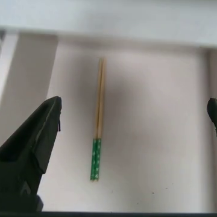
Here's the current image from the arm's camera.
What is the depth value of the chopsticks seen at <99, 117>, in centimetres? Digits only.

37.2

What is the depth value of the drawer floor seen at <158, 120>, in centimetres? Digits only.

36.8

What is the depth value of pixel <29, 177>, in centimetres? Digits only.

8.1

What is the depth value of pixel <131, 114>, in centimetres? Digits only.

37.5

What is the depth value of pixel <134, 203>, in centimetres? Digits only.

32.7

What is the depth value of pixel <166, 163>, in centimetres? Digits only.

34.4

